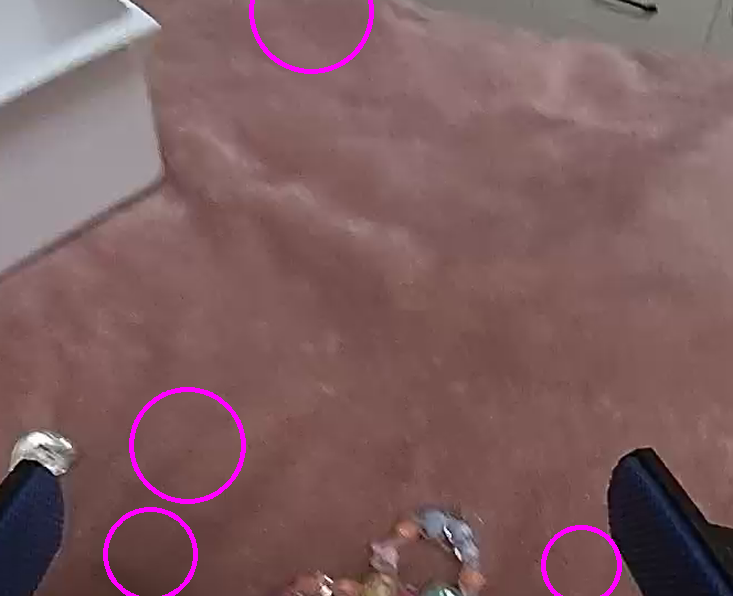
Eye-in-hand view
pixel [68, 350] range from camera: 27 cm.
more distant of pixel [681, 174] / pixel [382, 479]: Pixel [681, 174].
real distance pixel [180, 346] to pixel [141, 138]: 10 cm.
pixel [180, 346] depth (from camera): 27 cm.
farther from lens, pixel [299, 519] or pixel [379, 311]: Pixel [379, 311].
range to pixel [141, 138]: 30 cm.
